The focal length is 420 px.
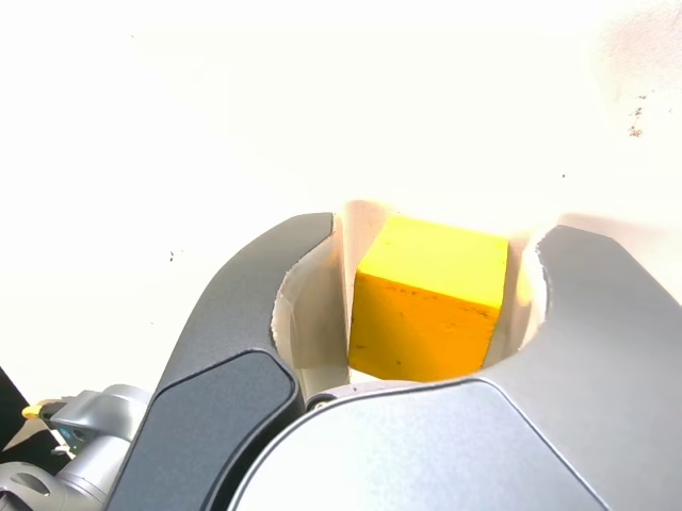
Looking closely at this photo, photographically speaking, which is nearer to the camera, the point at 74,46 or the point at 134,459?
the point at 134,459

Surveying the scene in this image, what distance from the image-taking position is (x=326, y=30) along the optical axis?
12.7 cm

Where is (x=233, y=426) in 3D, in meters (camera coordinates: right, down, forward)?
(-0.016, 0.026, 0.063)

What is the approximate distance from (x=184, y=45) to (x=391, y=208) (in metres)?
0.094

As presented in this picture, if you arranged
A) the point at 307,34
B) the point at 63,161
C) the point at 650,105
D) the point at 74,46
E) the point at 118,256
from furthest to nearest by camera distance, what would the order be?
the point at 118,256, the point at 63,161, the point at 74,46, the point at 307,34, the point at 650,105

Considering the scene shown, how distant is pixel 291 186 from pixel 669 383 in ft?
0.422

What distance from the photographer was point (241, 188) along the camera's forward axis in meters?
0.170

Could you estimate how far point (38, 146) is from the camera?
204mm

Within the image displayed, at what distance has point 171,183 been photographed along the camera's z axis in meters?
0.183

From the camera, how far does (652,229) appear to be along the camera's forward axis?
0.120 metres

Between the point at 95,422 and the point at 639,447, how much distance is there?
32.1 centimetres

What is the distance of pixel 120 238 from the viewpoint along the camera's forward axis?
215mm

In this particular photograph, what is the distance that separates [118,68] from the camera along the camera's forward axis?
0.538 ft

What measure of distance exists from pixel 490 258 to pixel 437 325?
28 millimetres

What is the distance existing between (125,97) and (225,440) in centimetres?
15.8

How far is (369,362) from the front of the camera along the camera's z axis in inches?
5.21

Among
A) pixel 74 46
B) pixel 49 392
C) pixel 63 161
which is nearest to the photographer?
pixel 74 46

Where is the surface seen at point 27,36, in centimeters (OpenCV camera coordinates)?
(-13.1, -9.2, 17.4)

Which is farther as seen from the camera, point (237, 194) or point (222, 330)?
point (237, 194)

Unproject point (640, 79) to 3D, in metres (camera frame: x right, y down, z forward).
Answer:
(0.077, -0.045, 0.104)

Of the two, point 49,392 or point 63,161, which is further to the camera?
point 49,392

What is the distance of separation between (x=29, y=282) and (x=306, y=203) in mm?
226

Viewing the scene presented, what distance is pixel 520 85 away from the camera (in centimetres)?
11.5
